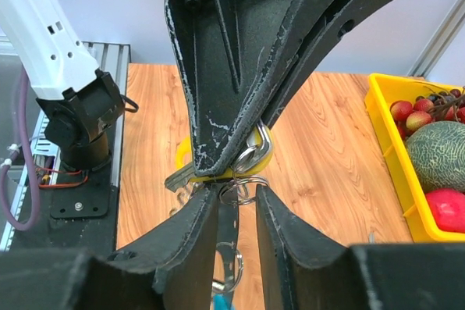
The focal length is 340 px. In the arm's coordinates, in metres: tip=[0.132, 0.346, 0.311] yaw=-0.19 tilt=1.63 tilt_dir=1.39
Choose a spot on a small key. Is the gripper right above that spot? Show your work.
Small key: pixel (179, 179)
Going straight down, the gripper lands at: (227, 193)
Error right in the image ≈ -0.023 m
Error up in the image ≈ 0.001 m
Image right, in the arm's axes = (cos(yaw), sin(yaw)) = (cos(-0.19), sin(-0.19)) = (0.982, -0.189)
Image up, in the arm's axes = (-sin(yaw), cos(yaw)) = (0.189, 0.982)
Move = error right × image right + error up × image up = -0.023 × (0.982, -0.189) + 0.001 × (0.189, 0.982) = (-0.022, 0.005) m
Goal = tip + move = (0.132, 0.346) + (-0.022, 0.005) = (0.110, 0.351) m
Length of the move = √((-0.022)² + 0.005²) = 0.023 m
Lined up (within 0.02 m)? 0.023 ≥ 0.02, so no
